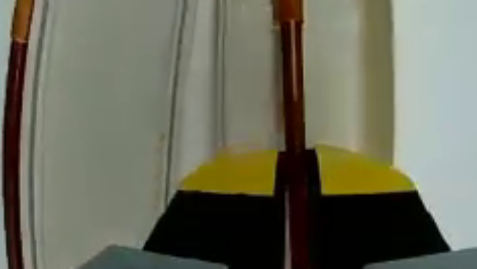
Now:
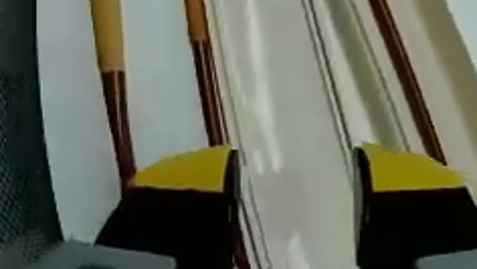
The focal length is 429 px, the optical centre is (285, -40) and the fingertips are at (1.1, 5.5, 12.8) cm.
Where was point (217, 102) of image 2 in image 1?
[17, 127]
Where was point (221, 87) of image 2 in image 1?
[24, 107]
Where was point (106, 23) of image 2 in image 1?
out of view
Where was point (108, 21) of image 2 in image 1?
out of view
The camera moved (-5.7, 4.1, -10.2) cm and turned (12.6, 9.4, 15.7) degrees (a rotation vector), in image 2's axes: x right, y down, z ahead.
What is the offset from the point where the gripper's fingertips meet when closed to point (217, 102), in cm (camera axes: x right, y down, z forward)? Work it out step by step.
Match in image 1: (17, 127)
Lens distortion: too large to triangulate
Estimated depth: about 19.1 cm
Right of the camera: about -3.2 cm
Down from the camera: about 6.6 cm
Offset = (right, down, depth) - fingertips = (-3.2, 6.6, 19.1) - (1.1, 5.5, 12.8) = (-4.3, 1.1, 6.3) cm
Would closing now pinch that exact spot? no
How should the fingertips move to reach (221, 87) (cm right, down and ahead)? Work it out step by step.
Match in image 1: (24, 107)
Lens distortion: too large to triangulate
Estimated depth: about 19.7 cm
Right of the camera: about -3.1 cm
Down from the camera: about 6.1 cm
Offset = (right, down, depth) - fingertips = (-3.1, 6.1, 19.7) - (1.1, 5.5, 12.8) = (-4.2, 0.6, 6.9) cm
Would closing now pinch that exact spot? no
